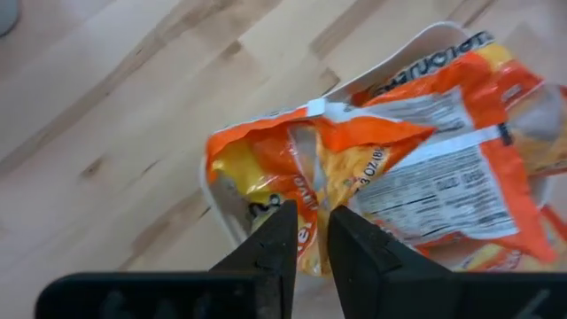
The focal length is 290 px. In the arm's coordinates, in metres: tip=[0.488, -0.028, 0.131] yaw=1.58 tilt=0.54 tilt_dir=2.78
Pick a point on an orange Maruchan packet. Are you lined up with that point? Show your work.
Orange Maruchan packet: pixel (292, 168)
Where the gripper would land: (306, 212)
Gap right in the picture: about -0.006 m
Gap up in the picture: about 0.017 m
Picture right, in the arm's axes = (cos(yaw), sin(yaw)) = (cos(1.58), sin(1.58)) = (-0.009, 1.000)
Picture up, in the arm's axes = (-sin(yaw), cos(yaw)) = (-1.000, -0.009)
Move = gap right * picture right + gap up * picture up = -0.006 * (-0.009, 1.000) + 0.017 * (-1.000, -0.009) = (-0.017, -0.006) m
Goal = tip + move = (0.488, -0.028) + (-0.017, -0.006) = (0.471, -0.034) m
Distance to move = sqrt((-0.017)^2 + (-0.006)^2) = 0.018 m
Lined up (within 0.02 m)? 0.018 < 0.02, so yes
